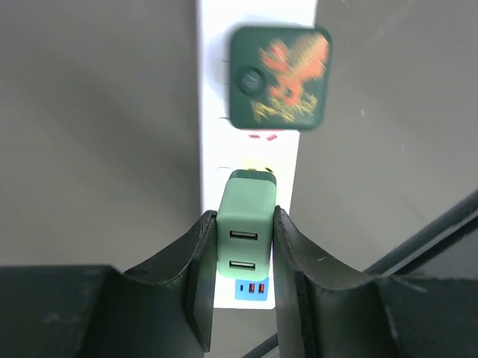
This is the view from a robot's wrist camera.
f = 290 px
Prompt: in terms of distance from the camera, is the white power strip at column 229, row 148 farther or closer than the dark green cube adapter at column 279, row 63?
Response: farther

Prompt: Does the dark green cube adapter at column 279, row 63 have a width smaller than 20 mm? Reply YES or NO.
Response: NO

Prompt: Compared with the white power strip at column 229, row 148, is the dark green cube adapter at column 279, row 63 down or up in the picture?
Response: up

